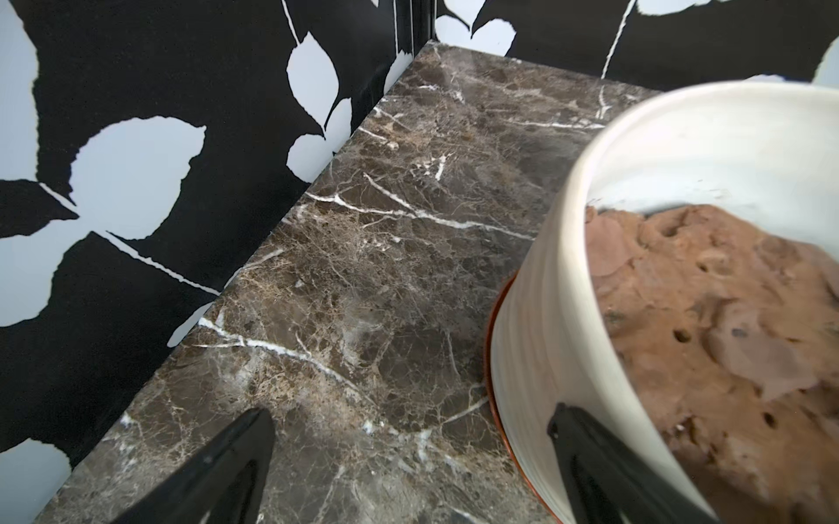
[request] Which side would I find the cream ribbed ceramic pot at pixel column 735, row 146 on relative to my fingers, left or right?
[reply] right
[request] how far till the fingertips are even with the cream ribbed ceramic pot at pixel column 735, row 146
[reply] 3.8 in
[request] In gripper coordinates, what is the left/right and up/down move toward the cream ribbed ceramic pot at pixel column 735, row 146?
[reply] right: 6.6 in and up: 2.6 in
